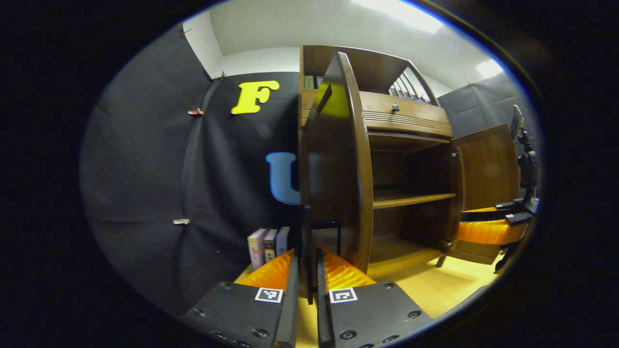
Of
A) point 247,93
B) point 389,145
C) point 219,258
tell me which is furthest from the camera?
point 247,93

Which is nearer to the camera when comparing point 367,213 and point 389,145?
point 367,213

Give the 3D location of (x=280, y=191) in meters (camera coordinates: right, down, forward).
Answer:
(-0.149, 0.094, 0.818)

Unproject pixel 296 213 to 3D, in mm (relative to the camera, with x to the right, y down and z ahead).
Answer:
(-64, 239, 828)

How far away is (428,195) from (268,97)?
101.2 cm

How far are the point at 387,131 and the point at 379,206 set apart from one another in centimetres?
24.4

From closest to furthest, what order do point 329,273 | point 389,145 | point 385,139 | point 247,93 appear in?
point 329,273 < point 385,139 < point 389,145 < point 247,93

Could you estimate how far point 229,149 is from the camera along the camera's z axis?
77.1 cm

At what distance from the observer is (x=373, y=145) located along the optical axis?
21.12 inches

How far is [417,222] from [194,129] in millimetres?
1357

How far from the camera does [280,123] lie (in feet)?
2.72

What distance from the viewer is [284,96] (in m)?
0.85

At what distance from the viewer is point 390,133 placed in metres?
0.39

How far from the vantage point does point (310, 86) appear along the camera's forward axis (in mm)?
629

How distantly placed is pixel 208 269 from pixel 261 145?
94.4 centimetres

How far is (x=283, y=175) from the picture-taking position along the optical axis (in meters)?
0.82

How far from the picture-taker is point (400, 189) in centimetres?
68.6

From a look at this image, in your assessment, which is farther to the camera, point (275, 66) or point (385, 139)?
point (275, 66)

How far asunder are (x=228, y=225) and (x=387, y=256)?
81.9cm

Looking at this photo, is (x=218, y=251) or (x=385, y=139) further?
(x=218, y=251)

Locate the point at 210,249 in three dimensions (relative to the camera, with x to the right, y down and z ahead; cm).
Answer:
(-57.5, 49.4, 68.0)

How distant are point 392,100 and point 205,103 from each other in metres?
1.05

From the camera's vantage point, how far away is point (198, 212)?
0.69 metres
